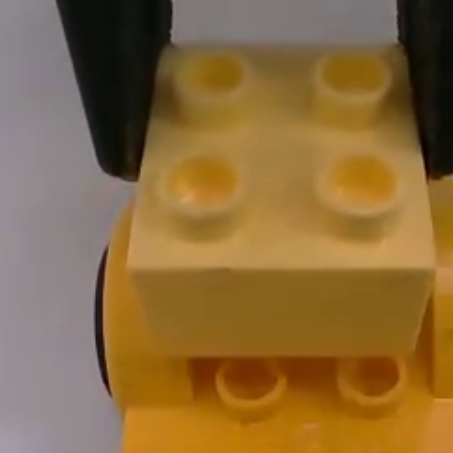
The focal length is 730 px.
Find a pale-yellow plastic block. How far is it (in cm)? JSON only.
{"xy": [281, 236], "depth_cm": 7.8}
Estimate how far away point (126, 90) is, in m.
0.080
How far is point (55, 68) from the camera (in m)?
0.172
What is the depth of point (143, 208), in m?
0.079
